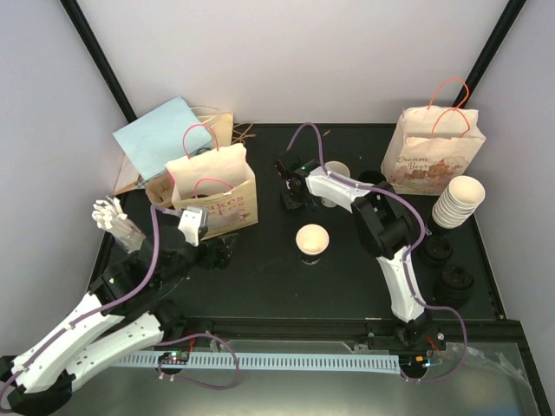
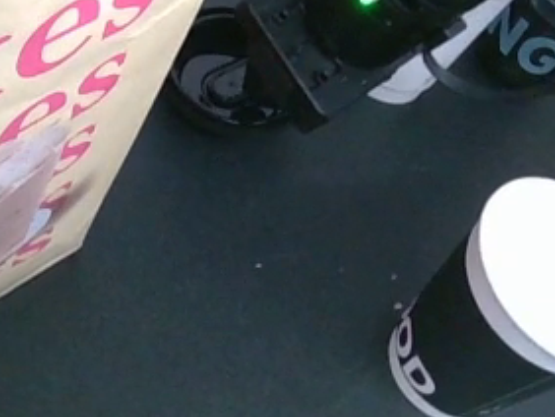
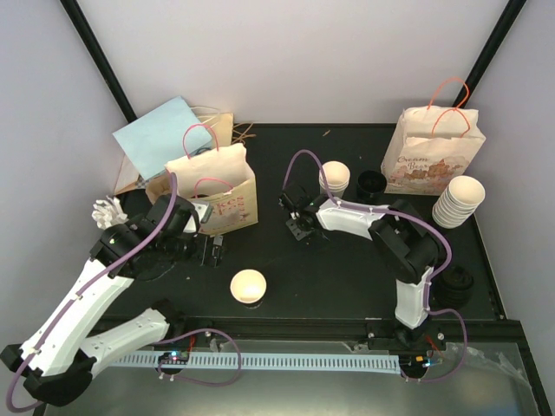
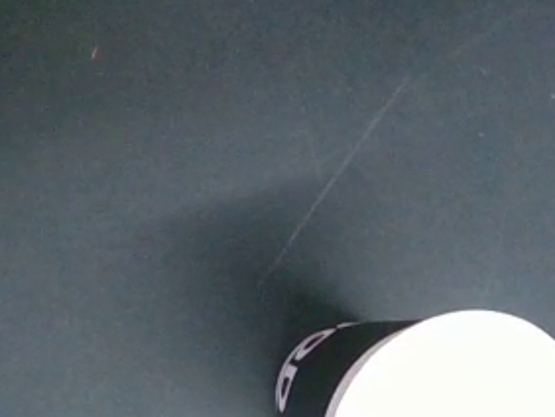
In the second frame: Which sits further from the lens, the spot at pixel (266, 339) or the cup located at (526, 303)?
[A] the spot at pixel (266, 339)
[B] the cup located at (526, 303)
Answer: A
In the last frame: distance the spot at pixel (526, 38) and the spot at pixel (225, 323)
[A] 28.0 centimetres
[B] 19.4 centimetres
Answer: B
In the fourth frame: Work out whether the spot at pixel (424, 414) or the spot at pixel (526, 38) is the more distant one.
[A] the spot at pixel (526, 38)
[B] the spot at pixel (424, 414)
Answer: A
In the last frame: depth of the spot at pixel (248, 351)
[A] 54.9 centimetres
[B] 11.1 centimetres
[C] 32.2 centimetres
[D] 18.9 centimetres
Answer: C
